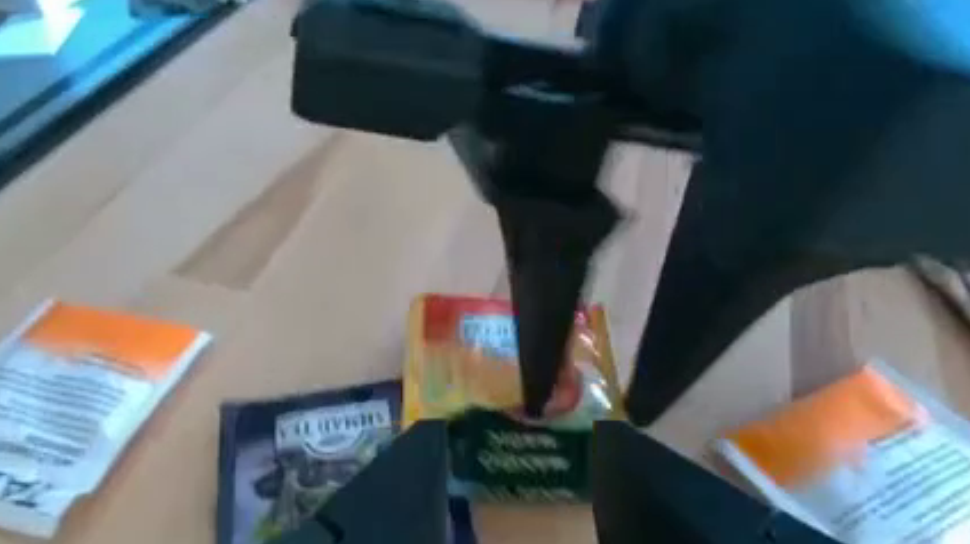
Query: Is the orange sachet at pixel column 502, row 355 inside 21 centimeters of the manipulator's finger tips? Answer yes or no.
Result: Yes.
